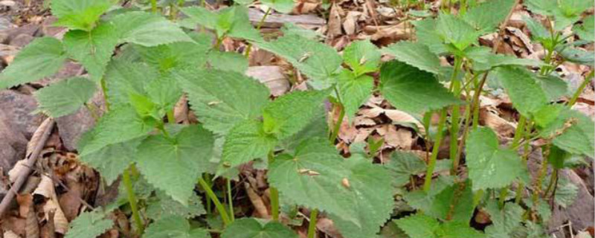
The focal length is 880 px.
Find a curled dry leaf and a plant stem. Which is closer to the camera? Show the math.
Curled dry leaf: at (404, 119), depth ≈ 140.3 cm
Plant stem: at (455, 116), depth ≈ 118.7 cm
Depths: 118.7 < 140.3
Closer: plant stem
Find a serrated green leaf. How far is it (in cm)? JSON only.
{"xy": [223, 97], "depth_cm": 99.8}
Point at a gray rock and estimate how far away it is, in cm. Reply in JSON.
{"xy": [78, 123], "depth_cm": 137.4}
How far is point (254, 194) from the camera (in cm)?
128.9
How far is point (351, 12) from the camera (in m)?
1.773
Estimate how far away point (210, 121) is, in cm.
98.5
